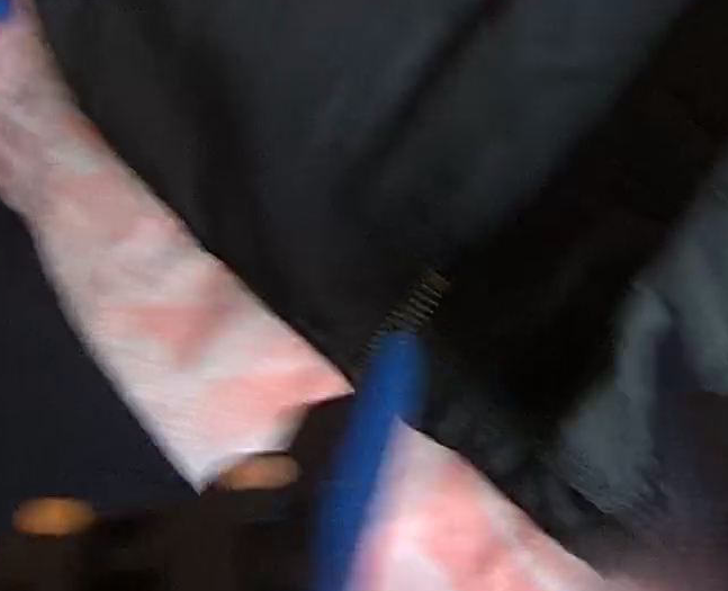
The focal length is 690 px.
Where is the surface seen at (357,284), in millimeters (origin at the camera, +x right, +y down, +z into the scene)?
(-2, -3, 191)

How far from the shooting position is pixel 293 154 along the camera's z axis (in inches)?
8.25

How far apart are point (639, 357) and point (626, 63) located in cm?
9.5

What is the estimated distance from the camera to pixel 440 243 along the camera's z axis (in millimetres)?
183

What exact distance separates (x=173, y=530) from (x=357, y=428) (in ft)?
0.102

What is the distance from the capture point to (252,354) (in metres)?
0.226

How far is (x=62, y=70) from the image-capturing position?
0.270 meters

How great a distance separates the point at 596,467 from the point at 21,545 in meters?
0.101

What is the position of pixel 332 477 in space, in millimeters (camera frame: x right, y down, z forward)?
(-5, 23, 86)

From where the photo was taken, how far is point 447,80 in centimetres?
19.2

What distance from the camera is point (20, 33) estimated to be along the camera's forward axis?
337 mm

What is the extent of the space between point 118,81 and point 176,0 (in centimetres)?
3.9

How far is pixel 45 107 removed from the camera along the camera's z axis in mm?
300

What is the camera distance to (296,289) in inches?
7.94

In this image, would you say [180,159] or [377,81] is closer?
[377,81]

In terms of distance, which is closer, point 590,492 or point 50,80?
point 590,492

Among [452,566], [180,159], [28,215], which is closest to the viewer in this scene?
[452,566]

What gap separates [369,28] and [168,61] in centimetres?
8.3

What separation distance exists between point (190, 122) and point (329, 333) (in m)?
0.092

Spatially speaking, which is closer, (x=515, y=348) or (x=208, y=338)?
(x=515, y=348)

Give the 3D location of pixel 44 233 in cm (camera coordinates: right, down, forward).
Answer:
(-14.0, -2.1, 27.7)

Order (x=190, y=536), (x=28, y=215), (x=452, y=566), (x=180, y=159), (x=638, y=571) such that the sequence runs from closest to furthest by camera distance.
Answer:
(x=190, y=536) < (x=638, y=571) < (x=452, y=566) < (x=180, y=159) < (x=28, y=215)

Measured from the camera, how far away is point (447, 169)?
7.38 inches
